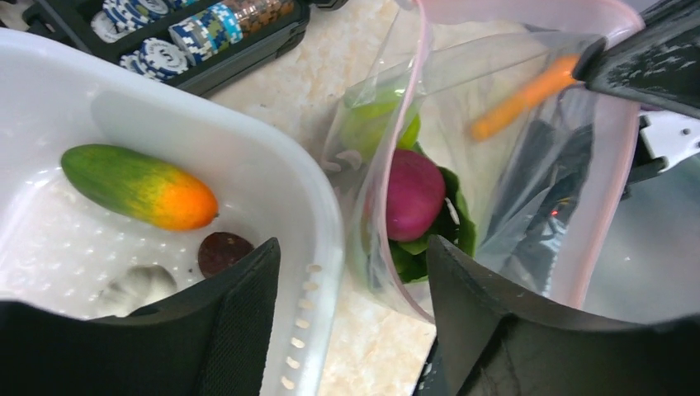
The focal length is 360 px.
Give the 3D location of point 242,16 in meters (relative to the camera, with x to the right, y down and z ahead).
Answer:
(-0.109, -0.174, 0.339)

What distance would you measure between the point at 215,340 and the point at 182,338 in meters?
0.02

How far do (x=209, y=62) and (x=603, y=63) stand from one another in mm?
318

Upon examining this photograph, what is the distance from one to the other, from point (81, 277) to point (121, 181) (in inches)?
4.02

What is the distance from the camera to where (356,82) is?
44.4cm

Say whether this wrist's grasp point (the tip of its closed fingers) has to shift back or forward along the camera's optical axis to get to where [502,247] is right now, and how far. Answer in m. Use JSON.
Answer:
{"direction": "forward", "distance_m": 0.047}

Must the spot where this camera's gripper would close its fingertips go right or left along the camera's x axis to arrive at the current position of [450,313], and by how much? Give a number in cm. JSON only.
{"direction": "right", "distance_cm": 3.0}

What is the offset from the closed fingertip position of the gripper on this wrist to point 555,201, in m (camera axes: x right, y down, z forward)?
(0.096, -0.018, 0.021)

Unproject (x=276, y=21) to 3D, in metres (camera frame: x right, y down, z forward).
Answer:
(-0.082, -0.182, 0.366)

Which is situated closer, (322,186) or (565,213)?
(565,213)

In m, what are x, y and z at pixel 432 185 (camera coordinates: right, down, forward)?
(0.046, -0.008, 0.214)

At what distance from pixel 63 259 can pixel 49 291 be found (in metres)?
0.03

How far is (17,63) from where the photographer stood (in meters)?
0.21

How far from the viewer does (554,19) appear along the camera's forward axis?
0.448 ft

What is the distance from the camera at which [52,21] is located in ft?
0.98

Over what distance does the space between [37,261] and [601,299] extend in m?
0.65

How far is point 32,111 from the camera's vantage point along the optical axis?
0.839 ft

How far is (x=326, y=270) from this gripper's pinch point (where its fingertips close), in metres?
0.09

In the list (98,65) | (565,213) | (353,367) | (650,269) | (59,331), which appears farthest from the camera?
(650,269)

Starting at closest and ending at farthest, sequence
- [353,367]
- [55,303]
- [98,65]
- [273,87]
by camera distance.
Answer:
[98,65], [55,303], [353,367], [273,87]

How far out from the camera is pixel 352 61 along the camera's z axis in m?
0.45

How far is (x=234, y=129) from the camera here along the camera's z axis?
9.23 inches

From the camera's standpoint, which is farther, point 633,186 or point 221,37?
point 633,186

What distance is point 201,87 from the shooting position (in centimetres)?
34.5

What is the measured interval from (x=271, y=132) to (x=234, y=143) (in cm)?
2.9

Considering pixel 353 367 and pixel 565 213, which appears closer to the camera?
pixel 565 213

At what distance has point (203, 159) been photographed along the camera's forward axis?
0.28m
